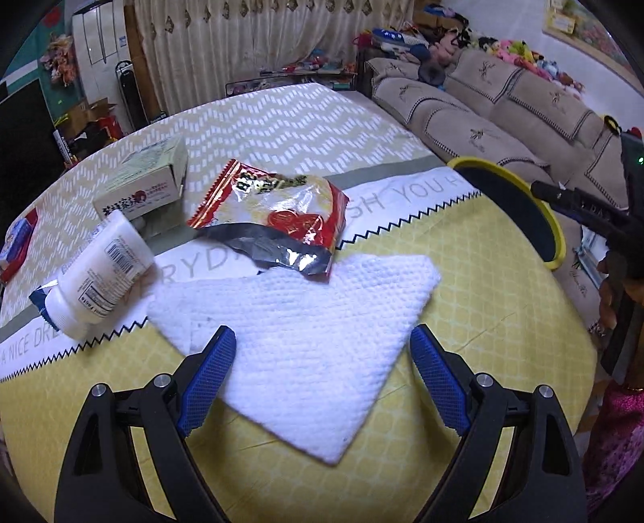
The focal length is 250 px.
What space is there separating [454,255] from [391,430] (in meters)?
0.12

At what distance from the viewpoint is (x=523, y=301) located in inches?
5.36

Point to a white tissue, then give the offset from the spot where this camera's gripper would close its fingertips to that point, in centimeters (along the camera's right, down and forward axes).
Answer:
(306, 330), offset (-0.6, -0.3, -1.2)

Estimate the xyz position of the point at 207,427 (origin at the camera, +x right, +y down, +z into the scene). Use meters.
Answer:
(-0.054, 0.078, 0.092)

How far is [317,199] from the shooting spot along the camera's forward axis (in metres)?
0.15

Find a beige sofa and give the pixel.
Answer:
(503, 105)

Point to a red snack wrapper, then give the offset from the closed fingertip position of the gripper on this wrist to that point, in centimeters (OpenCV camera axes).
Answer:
[278, 213], offset (-2.4, -6.5, 1.1)

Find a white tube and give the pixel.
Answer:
[97,274]

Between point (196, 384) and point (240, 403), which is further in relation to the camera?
point (240, 403)

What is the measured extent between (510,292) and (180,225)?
0.25 m

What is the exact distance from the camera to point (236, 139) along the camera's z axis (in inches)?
9.52

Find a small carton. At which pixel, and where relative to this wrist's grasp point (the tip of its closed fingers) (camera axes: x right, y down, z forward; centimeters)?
(149, 181), offset (-11.7, -9.2, 0.4)

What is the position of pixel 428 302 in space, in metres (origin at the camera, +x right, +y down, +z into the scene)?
(0.064, 0.022, 0.136)

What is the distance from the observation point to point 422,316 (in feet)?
0.43

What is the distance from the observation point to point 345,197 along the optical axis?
0.577 ft

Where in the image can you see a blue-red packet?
(16, 246)

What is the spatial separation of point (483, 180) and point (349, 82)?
2292 millimetres

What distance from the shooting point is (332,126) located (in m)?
0.26

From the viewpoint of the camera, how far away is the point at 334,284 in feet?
0.43

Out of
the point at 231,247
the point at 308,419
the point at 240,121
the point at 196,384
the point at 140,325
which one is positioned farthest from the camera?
the point at 240,121

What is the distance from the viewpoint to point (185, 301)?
12.8cm

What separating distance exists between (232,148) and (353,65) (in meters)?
2.71

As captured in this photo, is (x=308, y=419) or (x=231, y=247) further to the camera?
(x=231, y=247)
